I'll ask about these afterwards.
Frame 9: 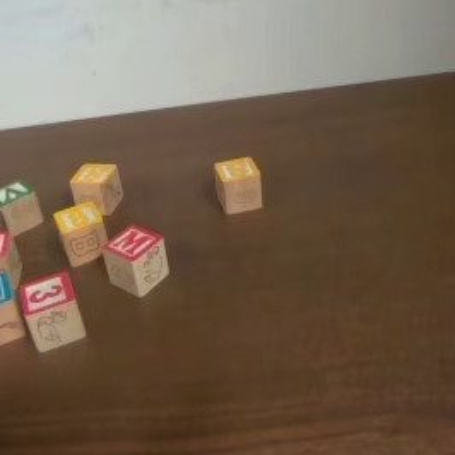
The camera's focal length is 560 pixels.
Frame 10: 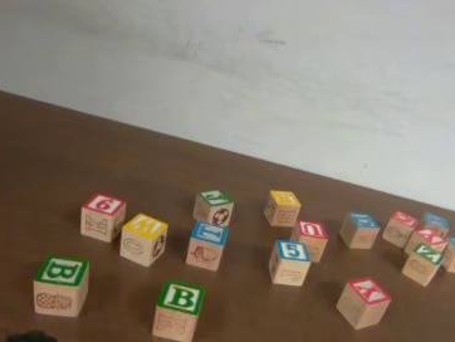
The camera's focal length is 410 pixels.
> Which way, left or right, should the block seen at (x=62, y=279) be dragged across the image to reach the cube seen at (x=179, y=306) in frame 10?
Right
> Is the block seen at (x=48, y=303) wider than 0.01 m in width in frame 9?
Yes
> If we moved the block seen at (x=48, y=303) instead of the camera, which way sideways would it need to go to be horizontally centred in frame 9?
Right
